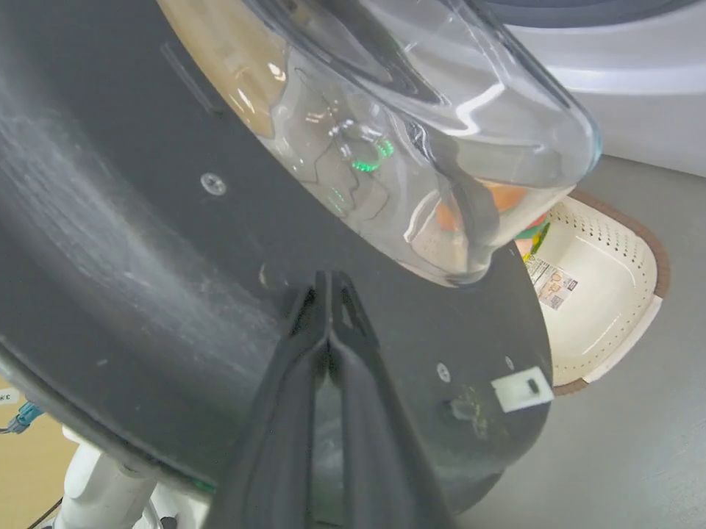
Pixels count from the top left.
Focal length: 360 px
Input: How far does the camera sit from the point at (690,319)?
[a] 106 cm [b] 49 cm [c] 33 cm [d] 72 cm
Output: b
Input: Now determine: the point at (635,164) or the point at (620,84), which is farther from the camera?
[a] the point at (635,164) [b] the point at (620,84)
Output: a
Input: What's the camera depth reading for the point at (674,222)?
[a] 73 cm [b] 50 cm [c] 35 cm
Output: b
